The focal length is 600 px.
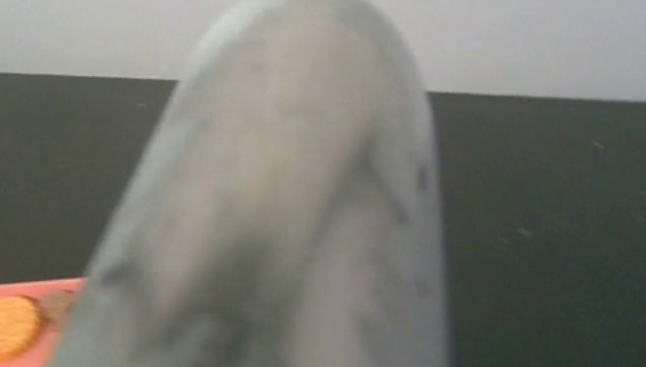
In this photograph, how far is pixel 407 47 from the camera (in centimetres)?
59.4

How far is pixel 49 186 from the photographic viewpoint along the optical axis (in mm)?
489

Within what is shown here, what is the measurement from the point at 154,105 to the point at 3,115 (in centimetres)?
15.1

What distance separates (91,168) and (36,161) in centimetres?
5.4

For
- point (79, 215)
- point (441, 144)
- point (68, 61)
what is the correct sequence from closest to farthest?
point (79, 215)
point (441, 144)
point (68, 61)

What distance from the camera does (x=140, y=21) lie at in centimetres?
59.4

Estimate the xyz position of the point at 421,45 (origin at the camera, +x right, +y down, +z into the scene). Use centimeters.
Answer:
(9.4, -13.5, 59.3)

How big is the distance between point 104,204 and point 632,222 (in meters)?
0.410

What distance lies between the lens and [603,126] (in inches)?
22.25

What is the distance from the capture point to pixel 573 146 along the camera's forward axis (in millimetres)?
541

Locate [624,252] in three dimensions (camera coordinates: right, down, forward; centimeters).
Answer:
(21.4, 4.9, 45.1)

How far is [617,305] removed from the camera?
416 millimetres

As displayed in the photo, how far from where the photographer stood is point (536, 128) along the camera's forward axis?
22.09 inches

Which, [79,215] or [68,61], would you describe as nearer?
[79,215]

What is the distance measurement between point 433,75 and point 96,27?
1.154 feet

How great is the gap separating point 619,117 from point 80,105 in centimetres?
51.2

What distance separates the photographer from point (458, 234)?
0.460m

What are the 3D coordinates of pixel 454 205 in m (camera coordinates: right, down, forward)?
(0.101, 0.017, 0.484)

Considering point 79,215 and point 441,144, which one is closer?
point 79,215

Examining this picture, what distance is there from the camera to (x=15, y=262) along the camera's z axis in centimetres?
42.5

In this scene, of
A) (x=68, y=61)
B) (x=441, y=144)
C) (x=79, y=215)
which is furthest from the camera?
(x=68, y=61)

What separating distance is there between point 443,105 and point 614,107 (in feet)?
0.520
